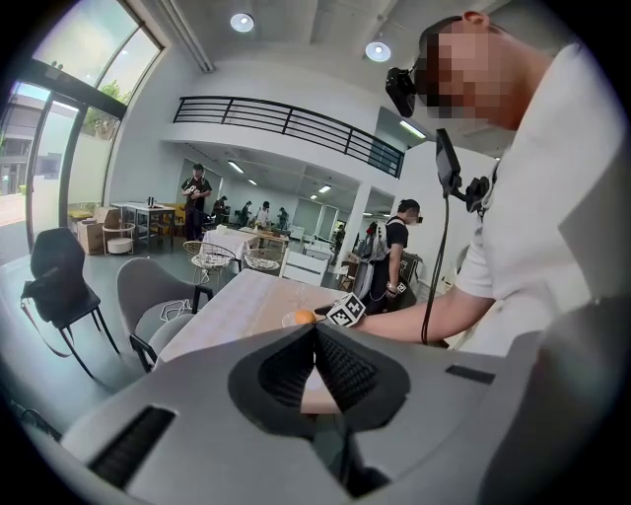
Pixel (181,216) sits 3735 mm from the camera.
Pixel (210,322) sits 408 mm from the camera.
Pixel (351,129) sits 2932 mm from the camera.
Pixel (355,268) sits 2424 mm from the camera.
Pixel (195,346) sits 302 mm from the camera.
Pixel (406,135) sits 4068 mm from the camera.
